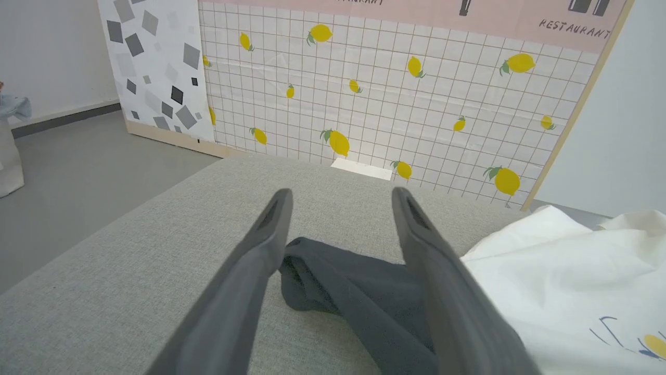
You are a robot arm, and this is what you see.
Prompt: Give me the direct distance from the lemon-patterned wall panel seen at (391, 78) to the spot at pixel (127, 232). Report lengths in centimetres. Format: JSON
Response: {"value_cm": 77.5}

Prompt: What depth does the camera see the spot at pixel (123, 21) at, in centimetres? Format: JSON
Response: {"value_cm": 97.9}

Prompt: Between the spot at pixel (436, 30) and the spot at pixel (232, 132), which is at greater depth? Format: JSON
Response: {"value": "spot at pixel (232, 132)"}

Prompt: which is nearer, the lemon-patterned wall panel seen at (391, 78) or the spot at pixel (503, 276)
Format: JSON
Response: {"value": "spot at pixel (503, 276)"}

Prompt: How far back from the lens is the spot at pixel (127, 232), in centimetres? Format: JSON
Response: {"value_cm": 28.5}

